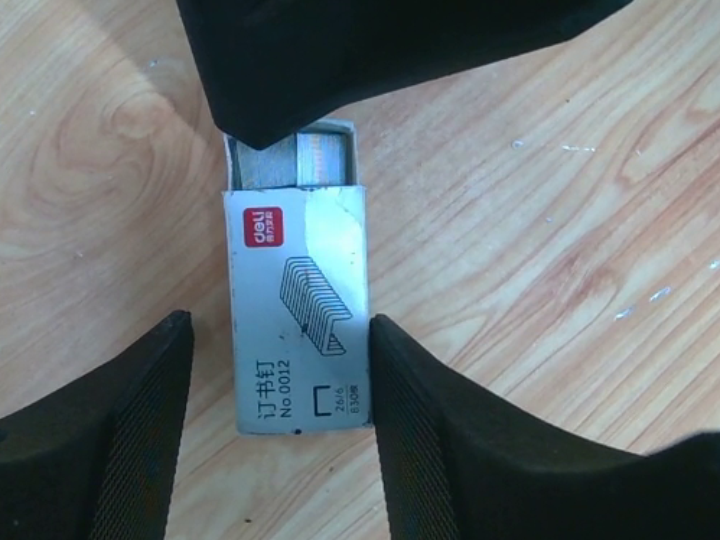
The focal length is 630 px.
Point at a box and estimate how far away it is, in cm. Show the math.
Location: (293, 198)
Edges: (230, 281), (365, 274)
Size in the image = sqrt((365 - 230)**2 + (281 - 274)**2) = 135 px
Real size ~ 2.9 cm
Distance = focal length * real size / size in the image = 630 * 2.9 / 135 = 13.5 cm
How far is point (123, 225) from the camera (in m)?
0.148
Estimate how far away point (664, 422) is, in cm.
16.8
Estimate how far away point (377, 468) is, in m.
0.162
